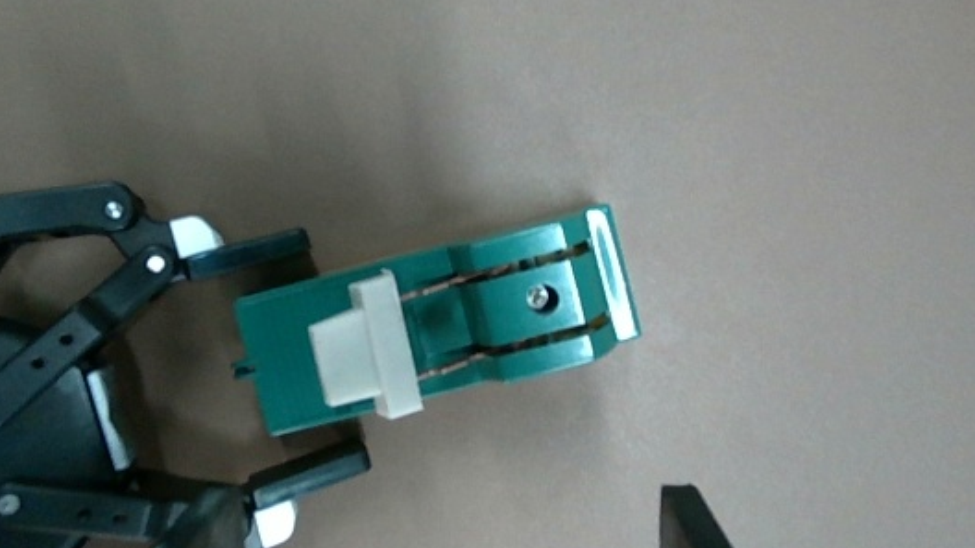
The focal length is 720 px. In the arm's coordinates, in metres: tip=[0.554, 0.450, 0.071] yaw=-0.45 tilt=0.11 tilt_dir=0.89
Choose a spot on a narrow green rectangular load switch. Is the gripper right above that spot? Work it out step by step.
Narrow green rectangular load switch: pixel (386, 334)
Going straight down, the gripper lands at: (456, 424)
Offset right in the picture ≈ -0.017 m
Offset up in the picture ≈ 0.038 m
Picture right, in the arm's axes = (cos(yaw), sin(yaw)) = (cos(-0.45), sin(-0.45)) = (0.900, -0.435)
Picture up, in the arm's axes = (-sin(yaw), cos(yaw)) = (0.435, 0.900)
Move = offset right × picture right + offset up × picture up = -0.017 × (0.900, -0.435) + 0.038 × (0.435, 0.900) = (0.001, 0.042) m
Goal = tip + move = (0.554, 0.450) + (0.001, 0.042) = (0.555, 0.492) m
Distance to move = √(0.001² + 0.042²) = 0.042 m
Lined up (within 0.02 m)? 0.042 ≥ 0.02, so no
